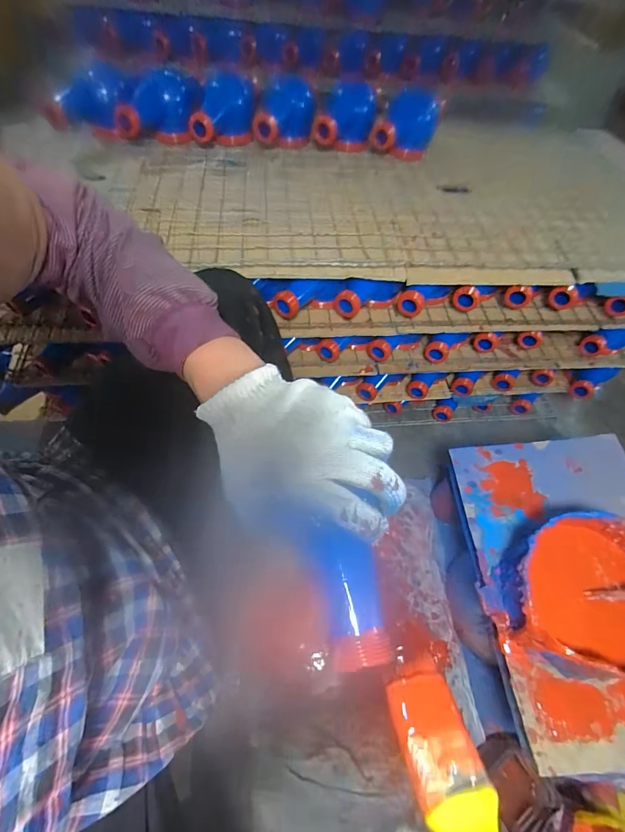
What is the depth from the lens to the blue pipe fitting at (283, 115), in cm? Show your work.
Edge pixels: (283, 76), (283, 146)
Real size parallel to the image plane: about 13.4 cm
Size in the image = 146 - 76 = 70 px
Focal length: about 390 px
Distance from the camera = focal length * real size / size in the image = 390 * 13.4 / 70 = 74.7 cm
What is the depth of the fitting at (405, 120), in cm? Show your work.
Edge pixels: (419, 89), (394, 156)
Real size parallel to the image plane: about 13.2 cm
Size in the image = sqrt((419 - 394)^2 + (156 - 89)^2) = 72 px
Distance from the camera = focal length * real size / size in the image = 390 * 13.2 / 72 = 71.5 cm
